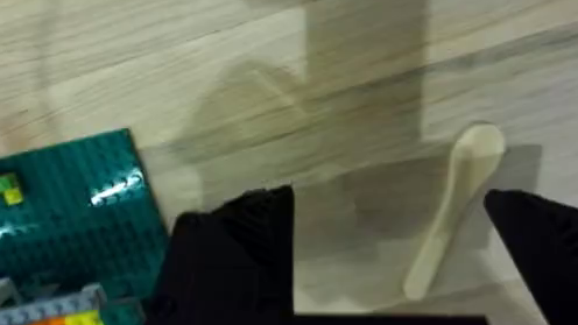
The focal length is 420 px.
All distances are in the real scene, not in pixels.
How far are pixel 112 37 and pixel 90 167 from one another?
0.071 m

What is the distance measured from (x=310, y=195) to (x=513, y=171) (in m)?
0.110

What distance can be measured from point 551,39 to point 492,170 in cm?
7.0

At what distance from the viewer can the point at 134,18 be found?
21.1 cm

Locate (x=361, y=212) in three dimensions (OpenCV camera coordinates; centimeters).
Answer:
(4.1, 2.8, 23.9)

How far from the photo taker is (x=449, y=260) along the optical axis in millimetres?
246

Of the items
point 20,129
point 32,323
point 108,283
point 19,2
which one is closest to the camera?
point 32,323

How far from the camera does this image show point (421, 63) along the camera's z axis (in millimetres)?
211

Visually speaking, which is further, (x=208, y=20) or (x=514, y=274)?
(x=514, y=274)

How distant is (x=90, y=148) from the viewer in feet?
0.758

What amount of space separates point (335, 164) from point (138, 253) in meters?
0.126

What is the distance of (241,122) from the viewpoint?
0.225 meters

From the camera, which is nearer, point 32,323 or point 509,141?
point 32,323

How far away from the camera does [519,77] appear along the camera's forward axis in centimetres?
21.1

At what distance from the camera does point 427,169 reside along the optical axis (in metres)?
0.229

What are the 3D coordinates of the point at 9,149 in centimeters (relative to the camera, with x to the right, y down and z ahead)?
(-15.3, -0.7, 23.6)

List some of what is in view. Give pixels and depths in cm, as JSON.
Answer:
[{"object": "wooden spoon", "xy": [452, 207], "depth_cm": 23.4}]

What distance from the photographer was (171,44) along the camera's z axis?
0.214 meters
